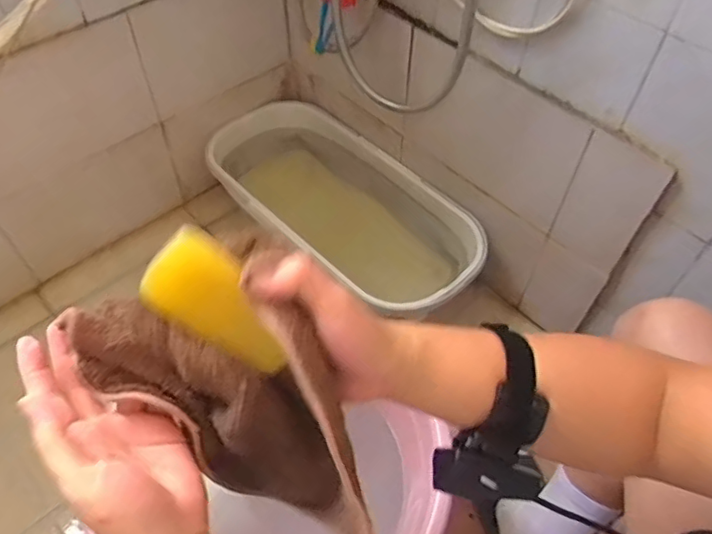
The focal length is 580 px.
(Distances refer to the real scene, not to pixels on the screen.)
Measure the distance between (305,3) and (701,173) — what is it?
619 mm

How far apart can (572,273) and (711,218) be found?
22.5 cm

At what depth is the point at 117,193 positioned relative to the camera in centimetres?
97.3

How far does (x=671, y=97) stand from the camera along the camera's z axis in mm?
604

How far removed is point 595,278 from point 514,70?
0.318m

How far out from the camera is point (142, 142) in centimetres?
96.9

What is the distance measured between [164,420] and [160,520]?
3.02 inches

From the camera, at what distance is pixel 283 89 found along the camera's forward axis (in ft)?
3.653

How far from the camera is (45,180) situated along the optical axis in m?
0.884

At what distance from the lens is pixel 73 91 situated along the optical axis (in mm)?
841

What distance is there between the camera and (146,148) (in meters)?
0.982

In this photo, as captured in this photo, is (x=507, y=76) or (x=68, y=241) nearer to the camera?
(x=507, y=76)

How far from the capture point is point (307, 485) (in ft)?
1.337

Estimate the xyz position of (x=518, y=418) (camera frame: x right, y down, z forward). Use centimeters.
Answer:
(10.7, 10.0, 38.2)

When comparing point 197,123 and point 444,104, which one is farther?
point 197,123

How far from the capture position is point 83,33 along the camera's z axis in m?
0.803

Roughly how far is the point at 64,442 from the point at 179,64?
2.566 ft

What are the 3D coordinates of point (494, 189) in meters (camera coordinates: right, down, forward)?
(0.208, -0.117, 0.870)

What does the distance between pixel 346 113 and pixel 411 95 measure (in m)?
0.214

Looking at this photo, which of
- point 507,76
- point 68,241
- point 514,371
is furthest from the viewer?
point 68,241

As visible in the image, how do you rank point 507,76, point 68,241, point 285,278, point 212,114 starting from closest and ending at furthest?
point 285,278
point 507,76
point 68,241
point 212,114

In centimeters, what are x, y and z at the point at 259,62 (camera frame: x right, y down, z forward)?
(-17.8, -37.8, 106.9)

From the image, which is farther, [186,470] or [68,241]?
[68,241]
